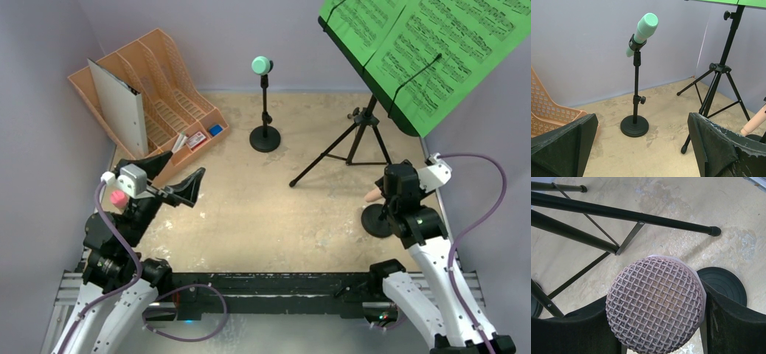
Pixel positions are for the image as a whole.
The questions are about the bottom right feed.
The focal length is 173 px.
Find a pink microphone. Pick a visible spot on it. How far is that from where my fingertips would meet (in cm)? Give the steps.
Where the fingertips would meet: at (665, 282), depth ≈ 15.0 cm
Pink microphone: at (654, 301), depth ≈ 7.9 cm
Forward = object depth - fingertip depth = 7.9 - 15.0 = -7.1 cm
Right of the fingertips ≈ -0.4 cm
Down from the fingertips ≈ 0.2 cm
Total distance = √(forward² + right² + down²) = √((-7.1)² + (-0.4)² + 0.2²) = 7.1 cm
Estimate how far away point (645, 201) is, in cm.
39.1
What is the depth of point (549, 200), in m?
0.17
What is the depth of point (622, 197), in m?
0.41
